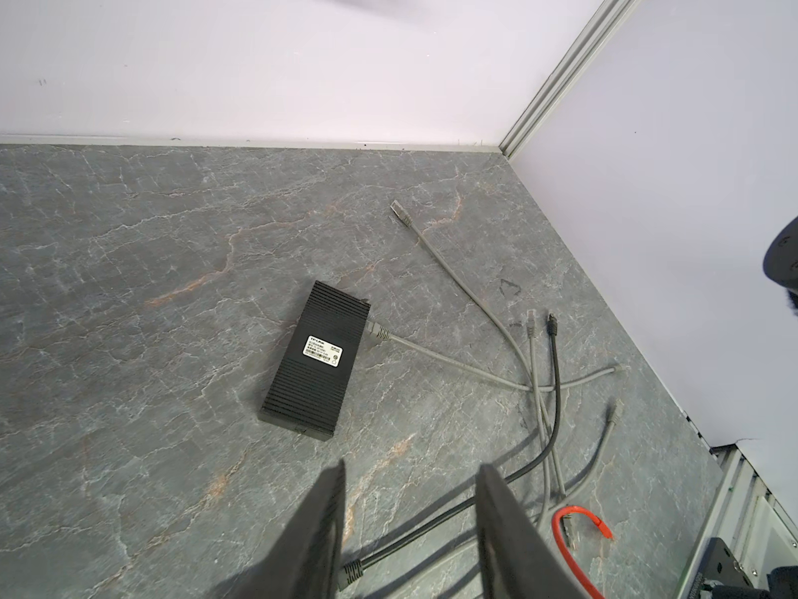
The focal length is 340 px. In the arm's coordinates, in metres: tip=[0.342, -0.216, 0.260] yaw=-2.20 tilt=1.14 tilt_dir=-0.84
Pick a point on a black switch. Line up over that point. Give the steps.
Black switch: pixel (316, 361)
Spot straight below the gripper: (278, 536)
Gap right in the image ≈ 0.006 m
Gap up in the image ≈ 0.132 m
Image right, in the arm's axes = (cos(yaw), sin(yaw)) = (cos(-2.20), sin(-2.20)) = (-0.589, -0.808)
Image up, in the arm's axes = (-sin(yaw), cos(yaw)) = (0.808, -0.589)
Move = gap right * image right + gap up * image up = 0.006 * (-0.589, -0.808) + 0.132 * (0.808, -0.589) = (0.103, -0.083) m
Target = tip + move = (0.342, -0.216) + (0.103, -0.083) = (0.445, -0.299) m
Length of the move = sqrt(0.103^2 + (-0.083)^2) = 0.132 m
Lined up already (within 0.02 m)? 0.132 >= 0.02, so no
